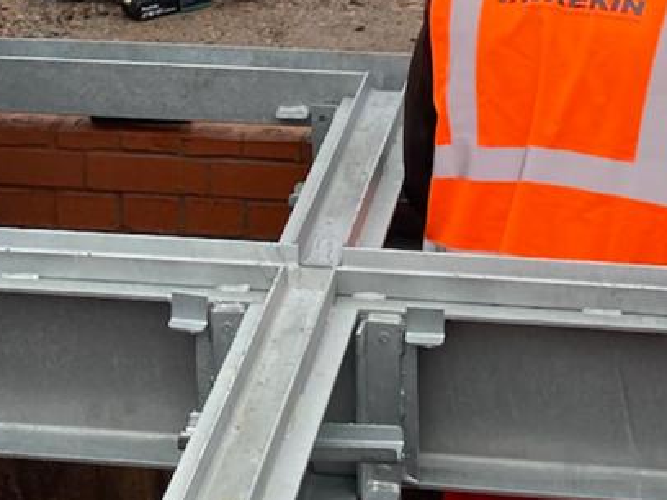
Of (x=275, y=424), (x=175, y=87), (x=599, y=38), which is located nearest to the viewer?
(x=275, y=424)

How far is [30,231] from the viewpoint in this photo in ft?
12.1

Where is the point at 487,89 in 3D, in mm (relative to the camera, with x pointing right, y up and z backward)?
(266, 278, -3725)

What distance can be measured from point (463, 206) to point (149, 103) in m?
1.20

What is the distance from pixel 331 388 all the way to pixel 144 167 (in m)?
1.72

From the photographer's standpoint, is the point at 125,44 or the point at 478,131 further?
the point at 125,44

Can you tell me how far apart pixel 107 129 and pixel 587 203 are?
1484mm

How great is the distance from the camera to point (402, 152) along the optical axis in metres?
4.12

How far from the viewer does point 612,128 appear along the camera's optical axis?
144 inches

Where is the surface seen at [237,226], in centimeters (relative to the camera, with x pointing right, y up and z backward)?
(-22, 5, -496)

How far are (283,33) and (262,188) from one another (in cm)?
302

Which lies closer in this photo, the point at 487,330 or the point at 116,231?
the point at 487,330

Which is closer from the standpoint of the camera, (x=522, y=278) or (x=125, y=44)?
(x=522, y=278)

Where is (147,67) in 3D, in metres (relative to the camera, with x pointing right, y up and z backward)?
(-0.41, 0.40, -4.74)

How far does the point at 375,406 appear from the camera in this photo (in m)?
3.55

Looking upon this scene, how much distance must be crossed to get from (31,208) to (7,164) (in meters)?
0.14

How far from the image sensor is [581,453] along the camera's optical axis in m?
3.64

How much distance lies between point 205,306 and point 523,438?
58cm

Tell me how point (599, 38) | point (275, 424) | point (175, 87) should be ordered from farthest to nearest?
point (175, 87) → point (599, 38) → point (275, 424)

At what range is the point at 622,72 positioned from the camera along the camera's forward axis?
3628 mm

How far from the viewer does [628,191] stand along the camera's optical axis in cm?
371

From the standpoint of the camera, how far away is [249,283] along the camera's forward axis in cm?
357

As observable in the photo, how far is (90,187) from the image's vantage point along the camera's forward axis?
491cm
